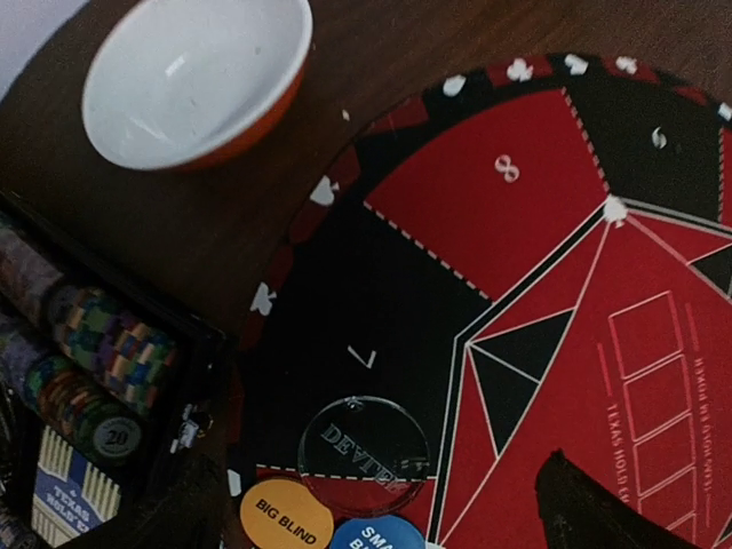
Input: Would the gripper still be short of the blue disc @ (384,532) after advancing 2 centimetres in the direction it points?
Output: yes
